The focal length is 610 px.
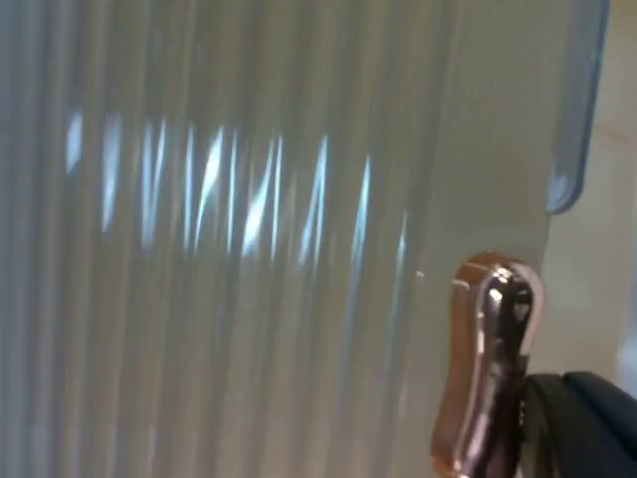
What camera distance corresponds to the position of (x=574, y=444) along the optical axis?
0.295 feet

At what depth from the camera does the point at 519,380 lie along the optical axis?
120 millimetres

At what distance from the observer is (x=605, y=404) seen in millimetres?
102
